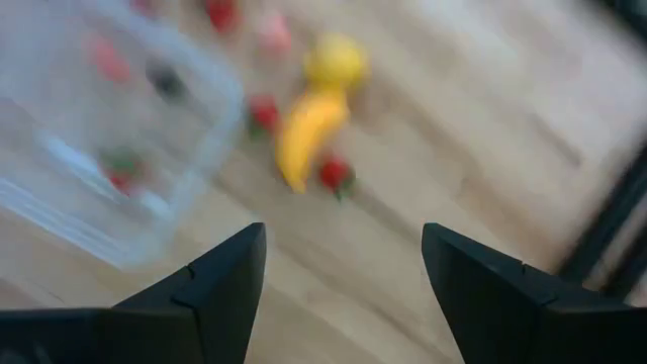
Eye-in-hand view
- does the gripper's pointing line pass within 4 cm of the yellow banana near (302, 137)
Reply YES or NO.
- YES.
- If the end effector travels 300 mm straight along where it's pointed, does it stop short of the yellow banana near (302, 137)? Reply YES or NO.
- NO.
